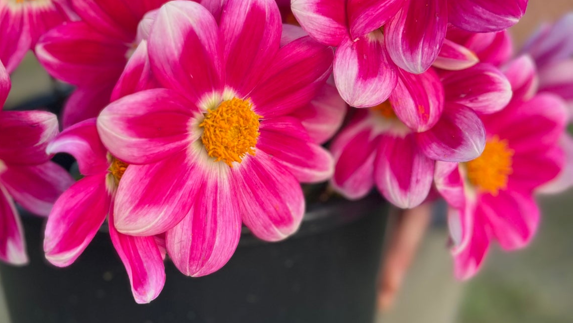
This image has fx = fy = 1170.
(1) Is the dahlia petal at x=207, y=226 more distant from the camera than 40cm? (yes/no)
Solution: Yes
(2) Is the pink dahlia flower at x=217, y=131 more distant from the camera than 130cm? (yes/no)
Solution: No
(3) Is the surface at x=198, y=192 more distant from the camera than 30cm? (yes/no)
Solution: Yes
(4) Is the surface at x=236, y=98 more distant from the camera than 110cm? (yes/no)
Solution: No
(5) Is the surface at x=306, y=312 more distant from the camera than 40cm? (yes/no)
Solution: Yes
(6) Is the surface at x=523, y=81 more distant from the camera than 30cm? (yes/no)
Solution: Yes
